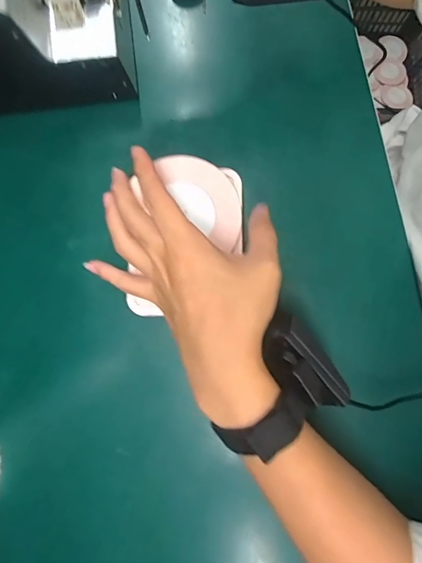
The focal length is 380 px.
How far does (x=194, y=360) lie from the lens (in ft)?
0.901

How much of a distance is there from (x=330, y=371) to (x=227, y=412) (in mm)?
82

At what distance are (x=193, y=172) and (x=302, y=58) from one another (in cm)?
18.3

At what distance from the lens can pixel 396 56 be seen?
38.29 inches

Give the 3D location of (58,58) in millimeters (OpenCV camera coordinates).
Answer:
(-125, -189, 295)

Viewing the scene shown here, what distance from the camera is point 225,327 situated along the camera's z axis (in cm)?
26.7

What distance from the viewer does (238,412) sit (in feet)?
0.892

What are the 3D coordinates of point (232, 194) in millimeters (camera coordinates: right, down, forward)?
(22, -82, 323)

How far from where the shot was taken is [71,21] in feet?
0.964

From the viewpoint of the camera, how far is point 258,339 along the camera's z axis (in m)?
0.268

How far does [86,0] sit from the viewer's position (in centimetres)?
28.3

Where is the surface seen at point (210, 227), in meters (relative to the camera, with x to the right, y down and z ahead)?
(0.003, -0.051, 0.319)

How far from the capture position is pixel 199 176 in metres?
0.321

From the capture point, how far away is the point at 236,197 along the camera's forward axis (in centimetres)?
32.3
